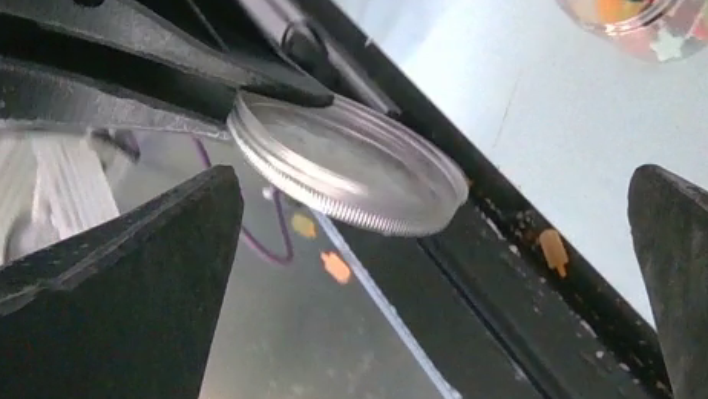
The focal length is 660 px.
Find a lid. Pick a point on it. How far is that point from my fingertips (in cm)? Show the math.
Where the fingertips would meet: at (431, 181), depth ≈ 14.9 cm
Lid: at (350, 163), depth ≈ 20.3 cm
Ahead = object depth - fingertip depth = 20.3 - 14.9 = 5.4 cm
Right of the fingertips ≈ -2.5 cm
Down from the fingertips ≈ 0.1 cm
Total distance = sqrt(ahead^2 + right^2 + down^2) = sqrt(5.4^2 + (-2.5)^2 + 0.1^2) = 6.0 cm
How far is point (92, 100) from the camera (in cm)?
20.4
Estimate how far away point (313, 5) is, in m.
0.691
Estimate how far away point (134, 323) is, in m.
0.101
